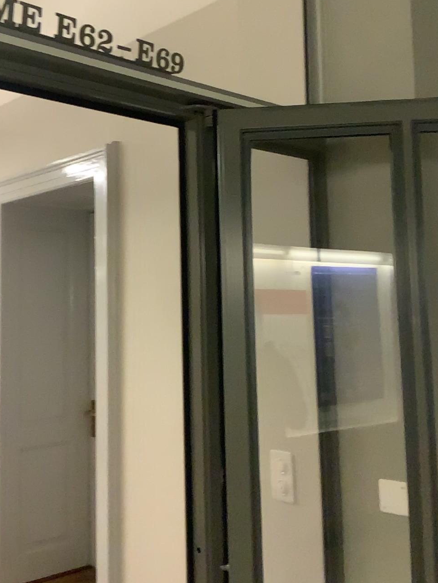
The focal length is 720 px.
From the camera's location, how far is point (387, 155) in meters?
1.92

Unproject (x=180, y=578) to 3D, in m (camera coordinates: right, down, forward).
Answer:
(-0.17, 1.24, 3.22)

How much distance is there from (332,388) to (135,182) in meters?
1.78

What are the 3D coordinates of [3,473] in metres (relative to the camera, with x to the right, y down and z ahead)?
(-1.30, 1.10, 4.39)

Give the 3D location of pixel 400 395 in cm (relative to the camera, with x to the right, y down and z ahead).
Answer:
(42, 24, 172)

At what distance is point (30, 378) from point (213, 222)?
320cm

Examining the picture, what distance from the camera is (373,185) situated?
78.7 inches

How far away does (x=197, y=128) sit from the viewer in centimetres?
170

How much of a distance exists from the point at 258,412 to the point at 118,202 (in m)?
1.82

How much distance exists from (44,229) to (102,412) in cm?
159

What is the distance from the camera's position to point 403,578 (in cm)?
168

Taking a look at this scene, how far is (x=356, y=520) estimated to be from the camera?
1.98 metres

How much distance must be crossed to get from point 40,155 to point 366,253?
265 centimetres

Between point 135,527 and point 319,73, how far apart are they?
225 centimetres

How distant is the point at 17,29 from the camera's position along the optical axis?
4.49 feet

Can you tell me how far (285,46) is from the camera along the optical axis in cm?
214

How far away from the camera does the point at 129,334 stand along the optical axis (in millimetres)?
3466

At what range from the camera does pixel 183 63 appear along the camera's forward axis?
124 inches
